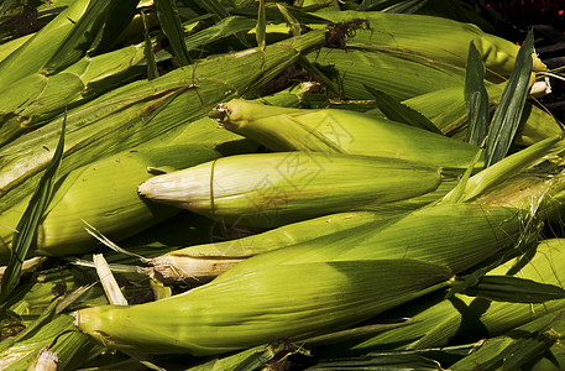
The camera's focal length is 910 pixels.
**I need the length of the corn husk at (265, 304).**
220 mm end to end.

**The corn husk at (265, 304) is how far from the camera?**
I'd say 535 mm.

